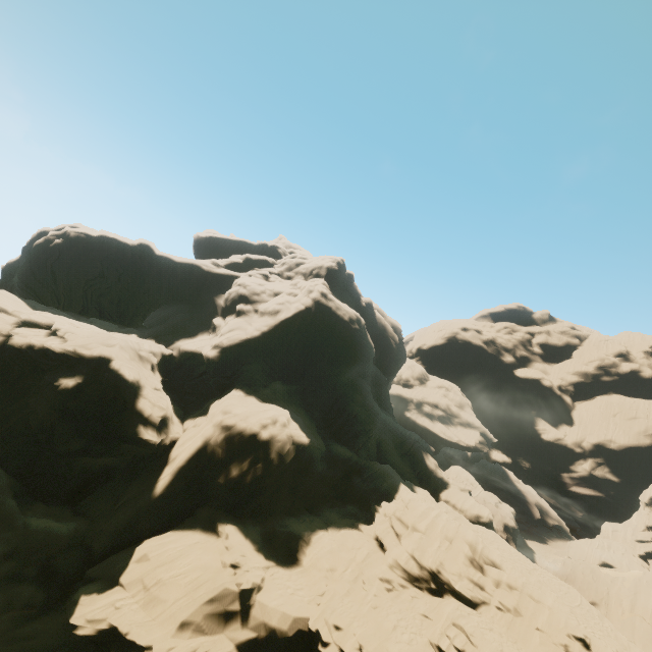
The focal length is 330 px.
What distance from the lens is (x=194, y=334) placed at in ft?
125

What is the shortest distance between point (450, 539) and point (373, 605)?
849 cm

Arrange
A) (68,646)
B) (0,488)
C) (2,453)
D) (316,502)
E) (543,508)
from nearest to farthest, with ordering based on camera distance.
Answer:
(68,646) < (0,488) < (2,453) < (316,502) < (543,508)

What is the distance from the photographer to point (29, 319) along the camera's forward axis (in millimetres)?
26672

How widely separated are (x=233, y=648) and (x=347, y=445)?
863 inches

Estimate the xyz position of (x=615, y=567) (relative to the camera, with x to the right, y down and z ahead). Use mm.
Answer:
(45842, 38269, 51562)

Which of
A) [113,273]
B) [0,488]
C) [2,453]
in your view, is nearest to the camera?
[0,488]

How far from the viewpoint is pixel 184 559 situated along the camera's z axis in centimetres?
1914

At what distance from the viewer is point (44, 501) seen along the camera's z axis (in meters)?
23.4

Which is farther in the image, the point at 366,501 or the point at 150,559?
the point at 366,501

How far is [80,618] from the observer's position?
50.7ft

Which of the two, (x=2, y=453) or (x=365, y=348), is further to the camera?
(x=365, y=348)

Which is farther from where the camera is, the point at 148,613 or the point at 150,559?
the point at 150,559

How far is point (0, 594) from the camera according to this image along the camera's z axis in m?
16.6

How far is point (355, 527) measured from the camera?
25875 mm

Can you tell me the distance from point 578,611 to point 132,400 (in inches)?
1483

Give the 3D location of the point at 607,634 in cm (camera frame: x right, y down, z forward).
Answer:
(2087, 2284, 2416)

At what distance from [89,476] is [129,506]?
8.36 metres

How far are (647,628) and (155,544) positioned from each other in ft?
194

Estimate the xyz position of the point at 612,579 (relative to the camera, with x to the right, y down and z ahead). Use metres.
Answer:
(42.01, 37.08, 47.75)

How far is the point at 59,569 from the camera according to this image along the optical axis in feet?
62.2

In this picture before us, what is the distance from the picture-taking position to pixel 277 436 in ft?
88.7

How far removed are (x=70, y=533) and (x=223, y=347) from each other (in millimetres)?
18499
